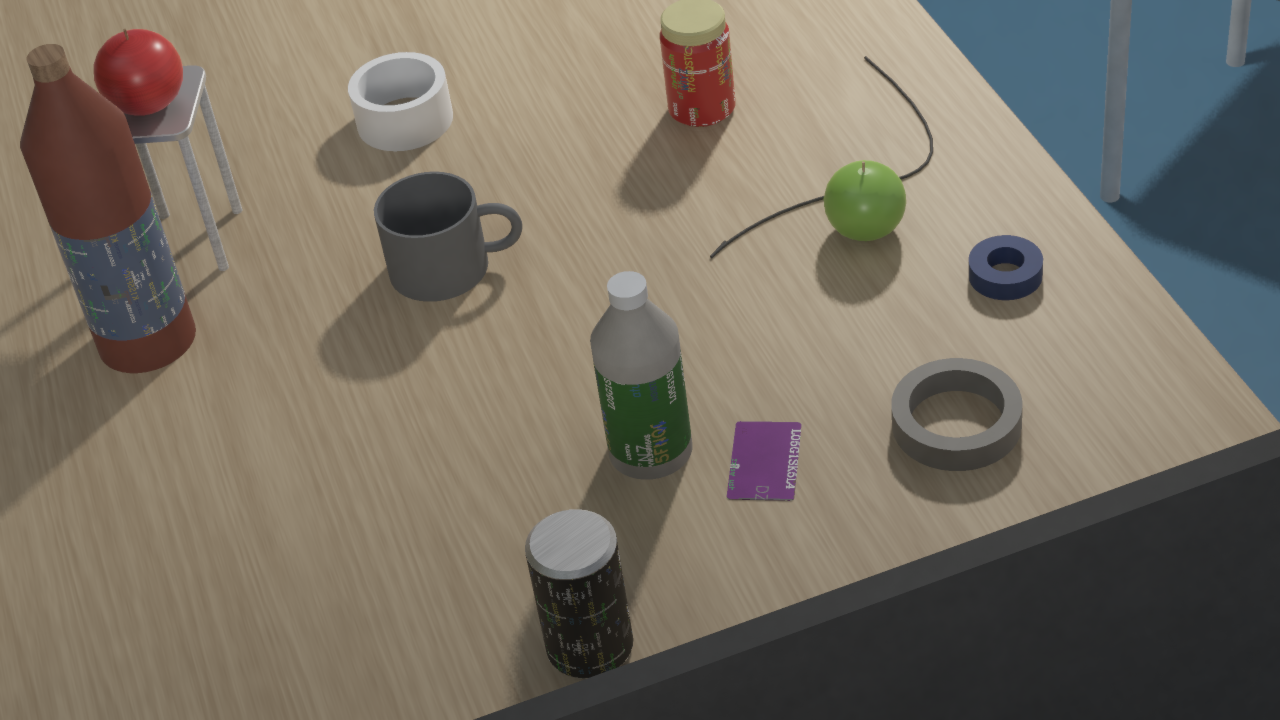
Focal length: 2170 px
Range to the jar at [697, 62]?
Around 6.6 feet
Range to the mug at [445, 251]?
Around 6.2 feet
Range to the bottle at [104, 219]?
Around 5.9 feet
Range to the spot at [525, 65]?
Around 7.1 feet
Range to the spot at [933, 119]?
Around 6.7 feet
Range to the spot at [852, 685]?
Around 4.3 feet
